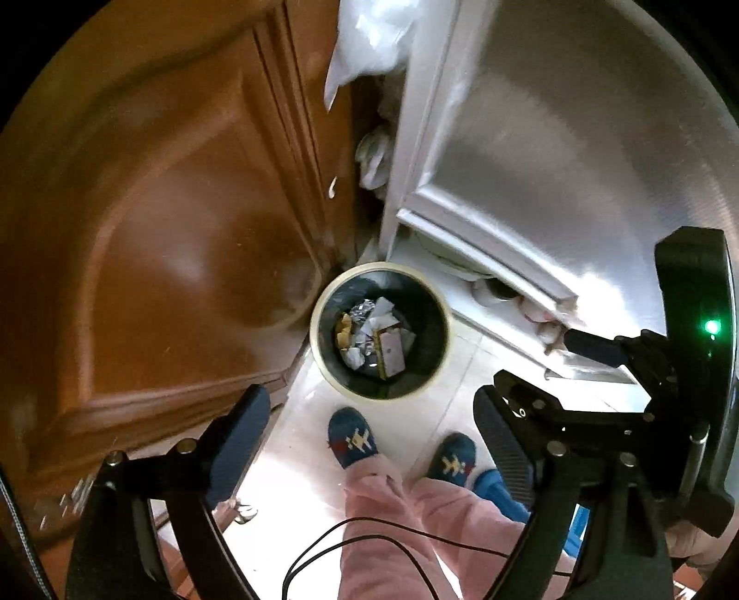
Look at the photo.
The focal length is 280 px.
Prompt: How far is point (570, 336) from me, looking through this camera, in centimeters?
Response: The camera's distance to point (570, 336) comes out to 17.5 cm.

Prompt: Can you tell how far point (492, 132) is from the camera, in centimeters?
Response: Measured from the camera, point (492, 132) is 16.5 cm away.

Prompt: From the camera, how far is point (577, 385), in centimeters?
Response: Measured from the camera, point (577, 385) is 67.7 cm away.

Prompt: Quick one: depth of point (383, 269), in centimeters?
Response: The distance from the camera to point (383, 269) is 47.1 cm.

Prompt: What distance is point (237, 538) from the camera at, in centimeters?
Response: The depth of point (237, 538) is 58.1 cm.

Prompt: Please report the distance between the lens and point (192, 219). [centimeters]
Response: From the viewpoint of this photo, point (192, 219) is 11.5 cm away.

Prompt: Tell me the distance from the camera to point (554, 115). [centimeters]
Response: Point (554, 115) sits 11.9 cm from the camera.

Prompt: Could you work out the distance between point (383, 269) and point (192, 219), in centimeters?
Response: Point (383, 269) and point (192, 219) sit about 37.3 cm from each other.

